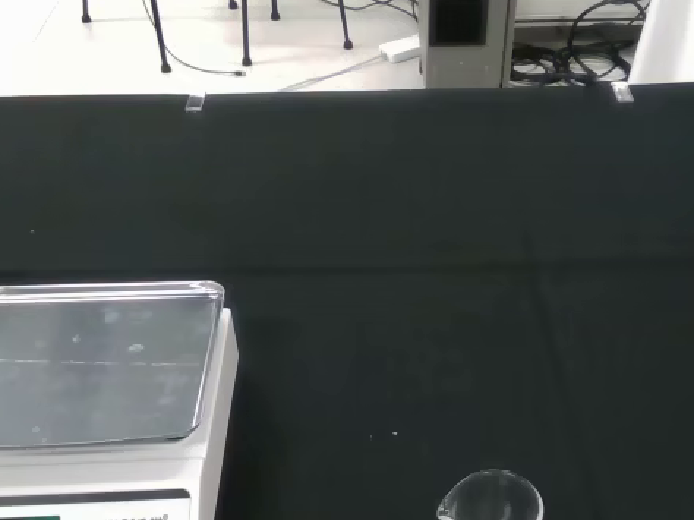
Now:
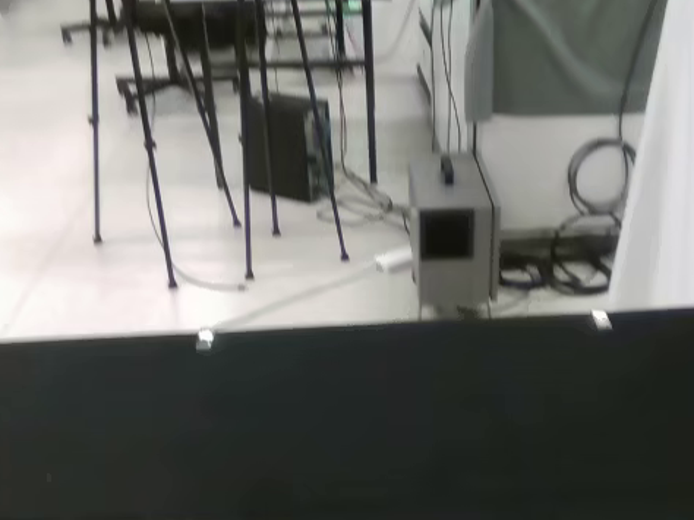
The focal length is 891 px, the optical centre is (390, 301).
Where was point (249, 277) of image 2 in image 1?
[247, 63]
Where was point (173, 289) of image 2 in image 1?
[167, 73]
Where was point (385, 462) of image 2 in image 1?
[385, 228]
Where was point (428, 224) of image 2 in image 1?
[438, 6]
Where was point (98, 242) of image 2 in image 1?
[87, 22]
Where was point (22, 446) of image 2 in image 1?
[3, 200]
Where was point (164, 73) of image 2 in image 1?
out of view
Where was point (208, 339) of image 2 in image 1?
[199, 100]
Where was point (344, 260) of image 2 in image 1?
[348, 47]
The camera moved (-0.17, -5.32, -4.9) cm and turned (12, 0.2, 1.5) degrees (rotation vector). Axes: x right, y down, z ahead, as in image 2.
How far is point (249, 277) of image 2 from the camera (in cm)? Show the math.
Same point in image 1: (247, 63)
Lens distortion: small
Without the rotation = (247, 63) rotated by (-12, -0.2, -1.5) degrees = (245, 259)
Parallax in y = 259 - 277 = -18 px
Pixels from centre = 259 - 301 = -42 px
Depth = (focal length * move down - pixels from centre * move ahead) / parallax = (891 * (-5.32) - (-42) * (-4.9)) / (-18) = (-4740.12 - 205.8) / (-18) = -4945.92 / (-18) = 274.8 cm
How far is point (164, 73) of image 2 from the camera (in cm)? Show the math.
Same point in image 1: out of view, so can't triangulate
Depth ≈ 451.5 cm
